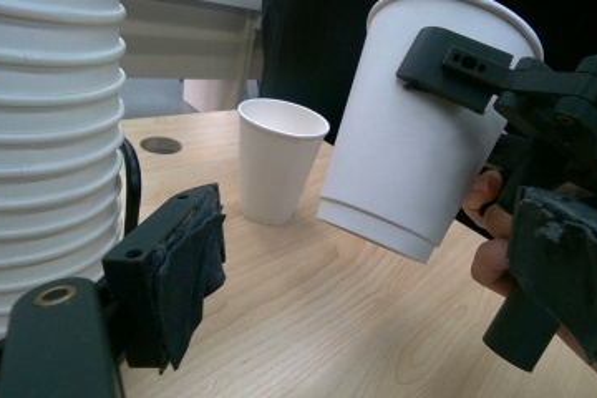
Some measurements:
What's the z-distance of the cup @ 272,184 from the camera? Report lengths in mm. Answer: 347mm.
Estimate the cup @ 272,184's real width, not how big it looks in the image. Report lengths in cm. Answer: 7cm.
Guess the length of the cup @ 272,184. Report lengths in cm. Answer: 13cm.
